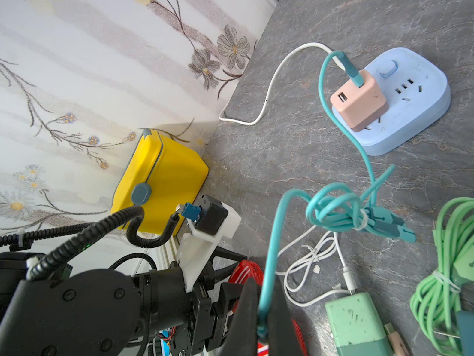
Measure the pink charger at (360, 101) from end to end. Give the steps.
Physical span ~ 4.8 cm
Edges: (346, 82), (374, 119)
Span in the image = sqrt((374 - 346)**2 + (119 - 82)**2) = 46 px
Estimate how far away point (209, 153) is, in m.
0.58
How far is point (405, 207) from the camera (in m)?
0.20
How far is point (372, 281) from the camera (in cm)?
19.9
